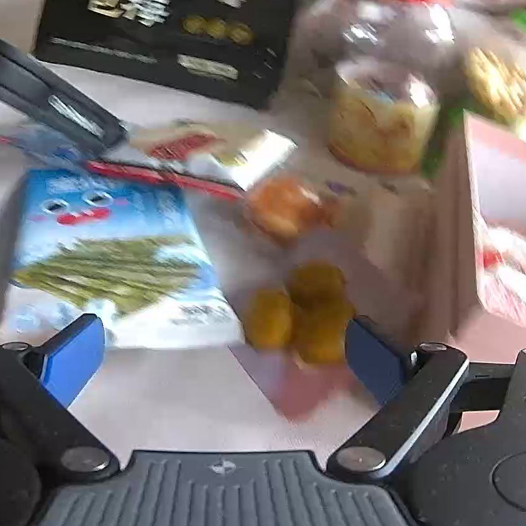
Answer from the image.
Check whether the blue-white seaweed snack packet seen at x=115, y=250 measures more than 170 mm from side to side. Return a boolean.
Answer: false
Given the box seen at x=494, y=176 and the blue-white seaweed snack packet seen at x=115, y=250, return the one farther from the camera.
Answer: Farther: the box
